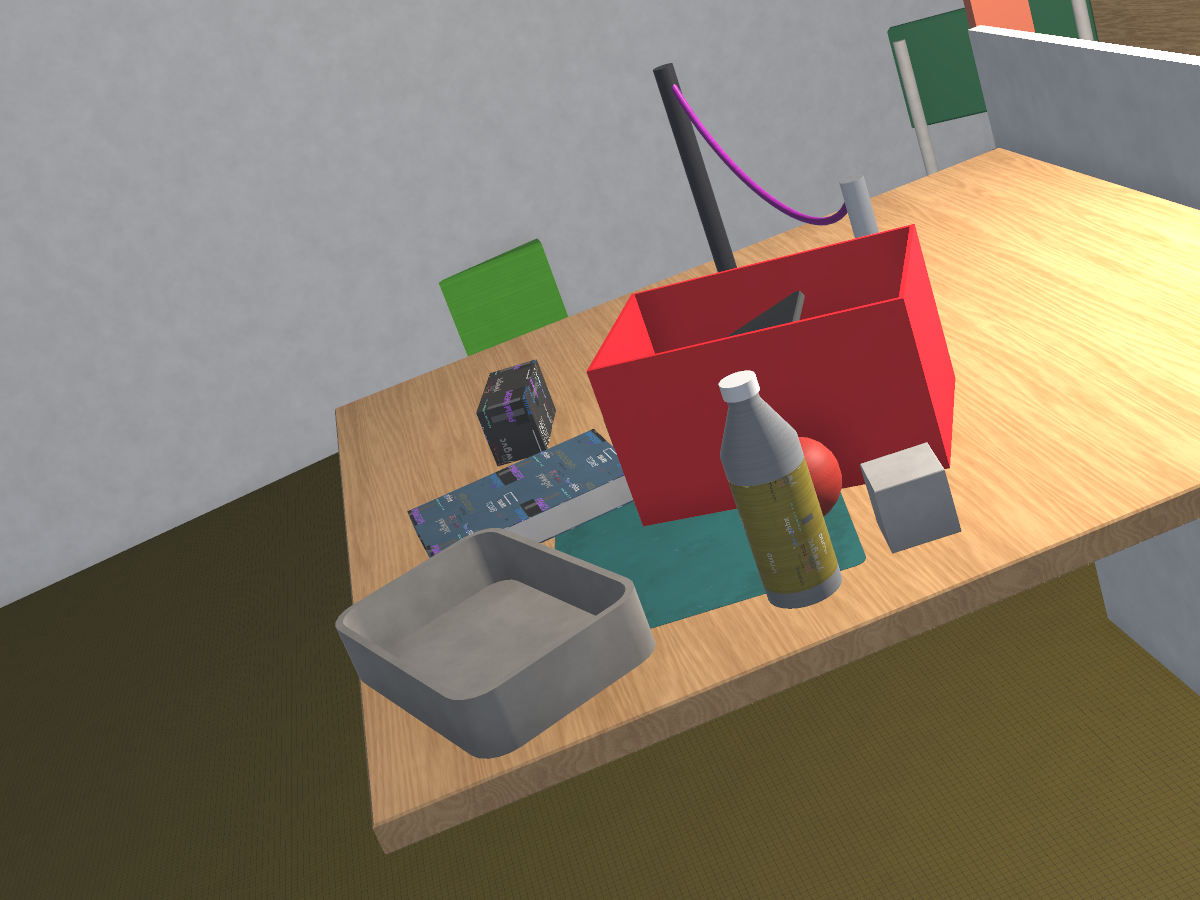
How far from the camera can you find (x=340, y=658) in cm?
336.2

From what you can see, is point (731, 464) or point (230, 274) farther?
point (230, 274)

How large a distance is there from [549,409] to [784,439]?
65.3cm

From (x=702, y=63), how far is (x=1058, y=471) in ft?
12.076

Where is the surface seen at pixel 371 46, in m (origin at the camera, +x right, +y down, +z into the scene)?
(-0.667, -1.177, 4.374)

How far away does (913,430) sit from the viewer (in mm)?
1351

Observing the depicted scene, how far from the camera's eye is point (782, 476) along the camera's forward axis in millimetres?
1183

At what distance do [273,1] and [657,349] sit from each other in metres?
3.062

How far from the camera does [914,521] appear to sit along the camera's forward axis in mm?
1247

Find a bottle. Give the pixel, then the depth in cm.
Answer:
(775,498), 118.9 cm

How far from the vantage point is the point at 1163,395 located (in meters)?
1.349

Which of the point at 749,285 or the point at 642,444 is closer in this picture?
the point at 642,444

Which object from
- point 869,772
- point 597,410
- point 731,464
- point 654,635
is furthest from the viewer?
point 869,772

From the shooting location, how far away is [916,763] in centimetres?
235.9

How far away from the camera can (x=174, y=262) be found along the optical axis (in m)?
4.328

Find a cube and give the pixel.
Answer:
[910, 497]

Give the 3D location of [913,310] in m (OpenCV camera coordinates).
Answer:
(0.280, -0.125, 1.340)

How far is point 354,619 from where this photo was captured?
1379 mm

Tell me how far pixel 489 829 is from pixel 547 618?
133.6 cm
